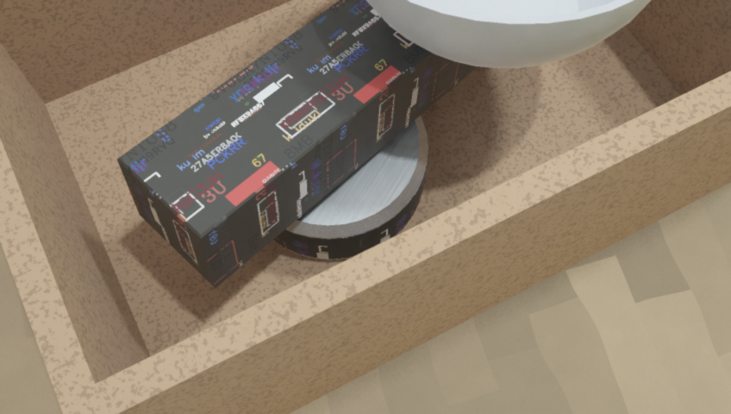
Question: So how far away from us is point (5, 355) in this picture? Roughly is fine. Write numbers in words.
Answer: thirty-four centimetres

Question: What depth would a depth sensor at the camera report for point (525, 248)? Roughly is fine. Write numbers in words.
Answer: twenty-eight centimetres

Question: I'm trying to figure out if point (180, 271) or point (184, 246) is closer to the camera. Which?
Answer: point (184, 246)

